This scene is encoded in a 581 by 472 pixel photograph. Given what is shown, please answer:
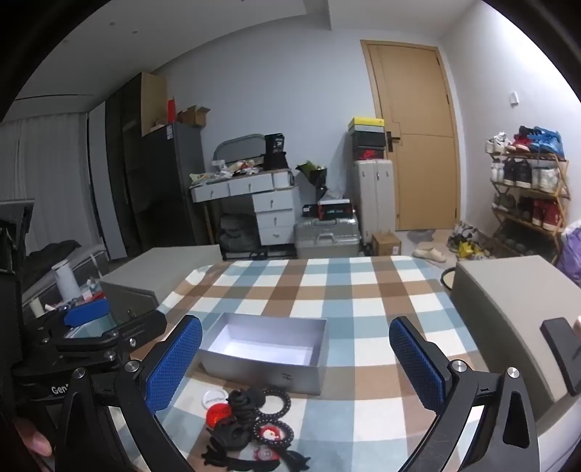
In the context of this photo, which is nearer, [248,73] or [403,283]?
[403,283]

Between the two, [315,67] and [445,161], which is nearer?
[315,67]

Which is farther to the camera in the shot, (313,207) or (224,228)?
(224,228)

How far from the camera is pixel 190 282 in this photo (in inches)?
24.39

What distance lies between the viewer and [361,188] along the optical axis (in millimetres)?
1605

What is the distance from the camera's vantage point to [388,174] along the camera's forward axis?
153.4 cm

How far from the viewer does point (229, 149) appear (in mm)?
2055

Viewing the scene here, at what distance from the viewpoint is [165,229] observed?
6.769 ft

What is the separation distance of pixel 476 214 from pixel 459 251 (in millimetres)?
783

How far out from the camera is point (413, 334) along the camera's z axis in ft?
0.281

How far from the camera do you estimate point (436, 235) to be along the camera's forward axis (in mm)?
1914

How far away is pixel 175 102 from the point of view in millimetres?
1967

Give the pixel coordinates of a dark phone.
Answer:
[563,352]

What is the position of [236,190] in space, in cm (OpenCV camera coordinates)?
(-50.6, -52.6, 179.3)

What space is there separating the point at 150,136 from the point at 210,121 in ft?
2.238

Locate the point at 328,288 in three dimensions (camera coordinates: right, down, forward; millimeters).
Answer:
(75, 86, 523)

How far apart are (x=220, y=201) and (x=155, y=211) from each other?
74.5 cm

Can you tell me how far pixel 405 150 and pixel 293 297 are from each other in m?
2.062
